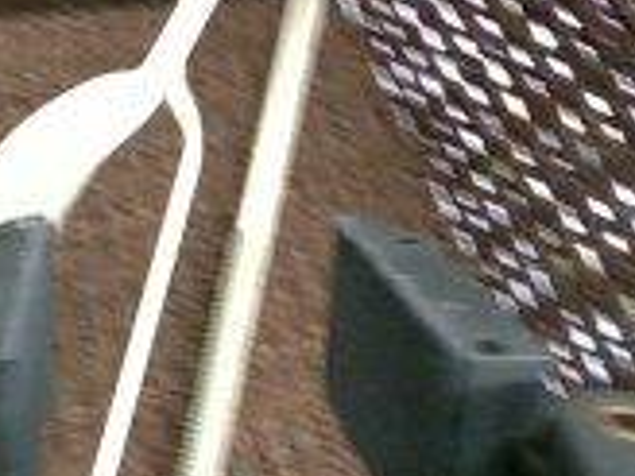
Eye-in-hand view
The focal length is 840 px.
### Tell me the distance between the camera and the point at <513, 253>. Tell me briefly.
29.0 cm.

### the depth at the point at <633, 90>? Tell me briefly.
Its depth is about 24.4 cm.

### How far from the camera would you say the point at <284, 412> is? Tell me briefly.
Looks like 25.9 cm.

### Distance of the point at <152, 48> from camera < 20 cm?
No

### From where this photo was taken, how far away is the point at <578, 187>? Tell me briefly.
The point at <578, 187> sits about 26.3 cm away.

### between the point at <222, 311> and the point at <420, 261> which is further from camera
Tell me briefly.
The point at <222, 311> is further away.

